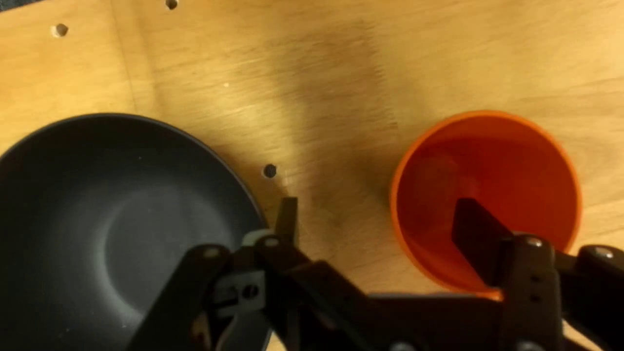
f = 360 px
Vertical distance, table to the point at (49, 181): 4.2 cm
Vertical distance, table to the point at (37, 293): 3.4 cm
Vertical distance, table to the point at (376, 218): 0.0 cm
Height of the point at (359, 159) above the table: 0.0 cm
